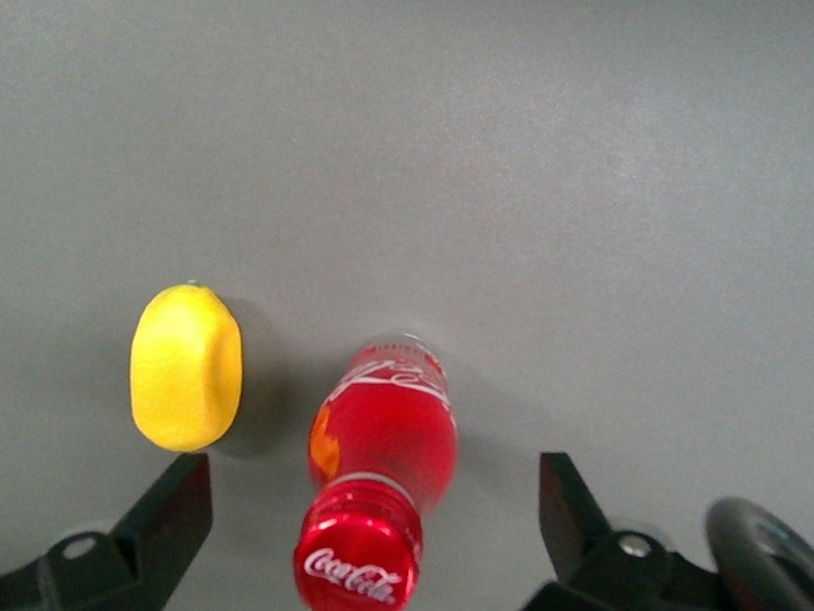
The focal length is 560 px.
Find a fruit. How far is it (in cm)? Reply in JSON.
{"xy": [187, 336], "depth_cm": 25.4}
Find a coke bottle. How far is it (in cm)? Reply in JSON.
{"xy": [382, 438], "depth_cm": 15.6}
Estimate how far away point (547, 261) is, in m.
0.294
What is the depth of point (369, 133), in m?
0.294
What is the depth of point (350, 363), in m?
0.297
